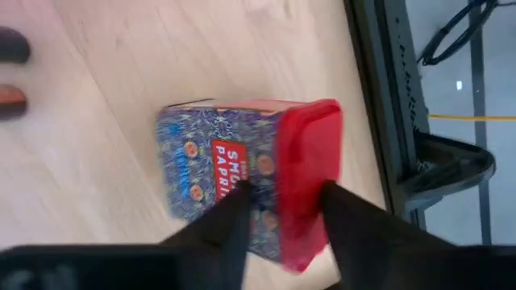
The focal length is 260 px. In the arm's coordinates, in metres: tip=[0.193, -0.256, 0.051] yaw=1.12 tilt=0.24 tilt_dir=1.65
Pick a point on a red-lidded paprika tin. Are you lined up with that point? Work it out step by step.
Red-lidded paprika tin: at (263, 165)
Going straight down, the gripper lands at: (283, 189)
Offset right in the picture ≈ -0.012 m
Offset up in the picture ≈ 0.015 m
Picture right, in the arm's axes = (cos(yaw), sin(yaw)) = (cos(1.12), sin(1.12)) = (0.436, 0.900)
Picture up, in the arm's axes = (-sin(yaw), cos(yaw)) = (-0.900, 0.436)
Move = offset right × picture right + offset up × picture up = -0.012 × (0.436, 0.900) + 0.015 × (-0.900, 0.436) = (-0.019, -0.004) m
New position = tip + move = (0.193, -0.256) + (-0.019, -0.004) = (0.174, -0.260) m
Length of the move = √((-0.019)² + (-0.004)²) = 0.019 m
Lined up (within 0.02 m)? 0.019 < 0.02, so yes
